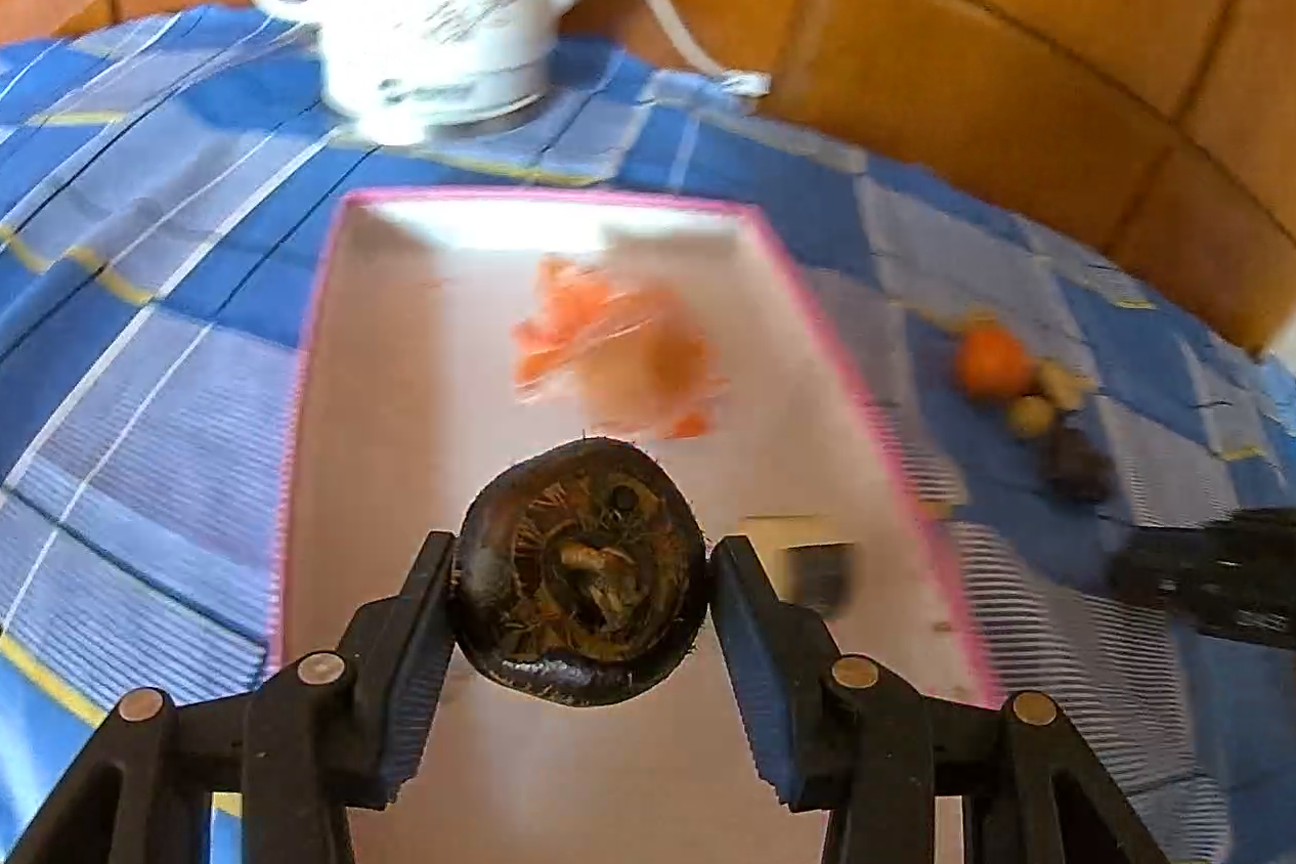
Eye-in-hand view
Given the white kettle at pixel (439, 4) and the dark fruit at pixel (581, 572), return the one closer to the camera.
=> dark fruit
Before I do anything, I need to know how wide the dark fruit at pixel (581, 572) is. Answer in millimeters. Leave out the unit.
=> 46
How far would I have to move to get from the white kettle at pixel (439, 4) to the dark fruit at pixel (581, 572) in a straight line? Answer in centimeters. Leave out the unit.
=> 30.8
